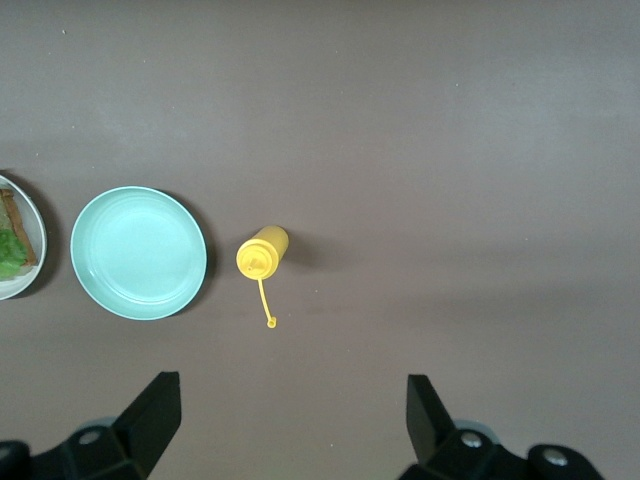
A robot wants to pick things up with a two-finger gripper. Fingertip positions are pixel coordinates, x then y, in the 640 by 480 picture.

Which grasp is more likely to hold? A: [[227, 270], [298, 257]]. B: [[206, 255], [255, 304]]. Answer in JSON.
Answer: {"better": "A", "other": "misses"}

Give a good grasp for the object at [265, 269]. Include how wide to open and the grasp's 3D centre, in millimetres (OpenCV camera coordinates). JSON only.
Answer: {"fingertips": [[236, 229], [283, 282]], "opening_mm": 81, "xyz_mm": [-72, 16, 450]}

